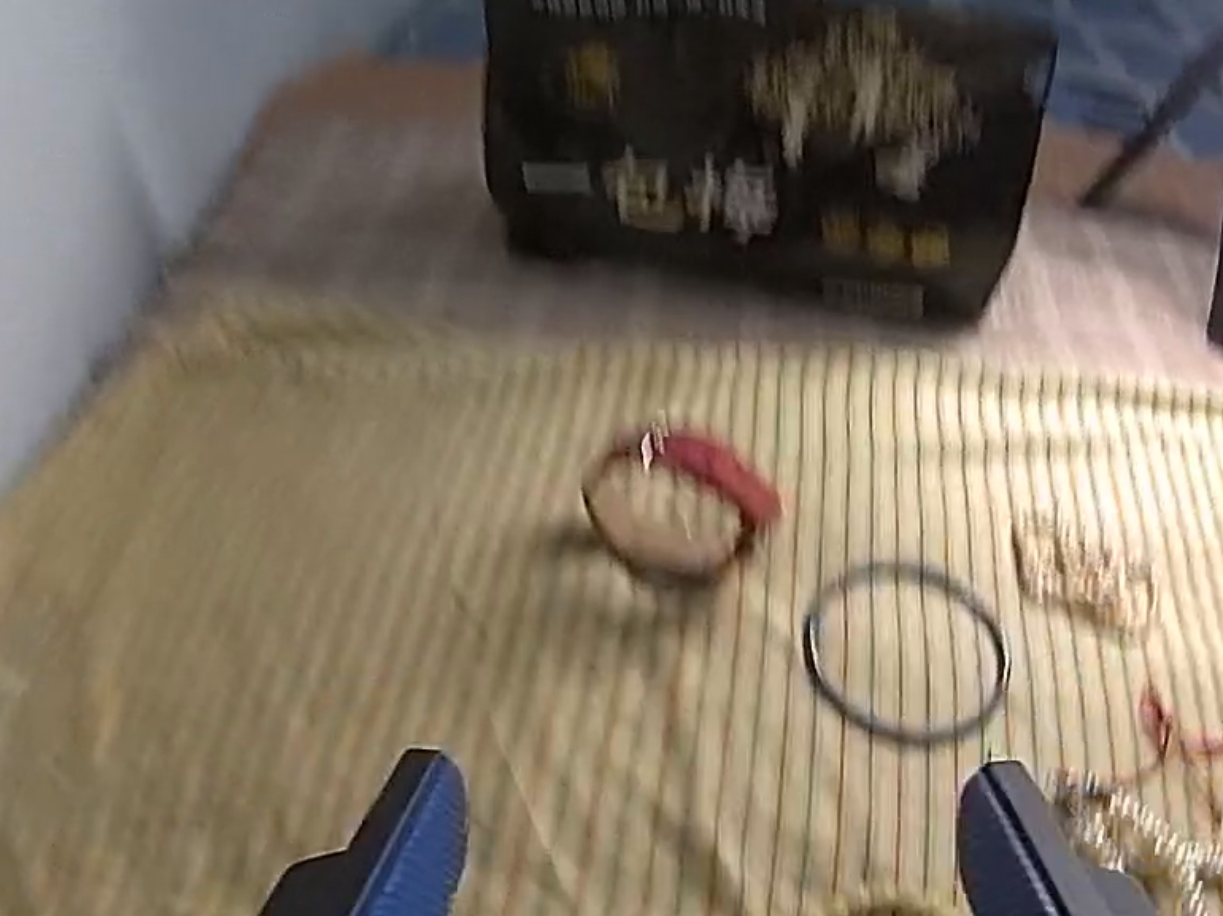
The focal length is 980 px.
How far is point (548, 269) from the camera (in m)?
0.442
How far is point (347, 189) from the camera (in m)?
0.480
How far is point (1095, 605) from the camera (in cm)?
34.0
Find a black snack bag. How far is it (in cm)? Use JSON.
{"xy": [685, 119], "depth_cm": 38.9}
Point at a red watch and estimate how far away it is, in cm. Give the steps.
Location: (677, 535)
Edges: (614, 442), (735, 564)
Apparent size = √((735 − 614)² + (564 − 442)²) = 172 px
Actual size ≈ 5.8 cm
Distance = focal length × actual size / apparent size = 980 × 5.8 / 172 = 33.0 cm
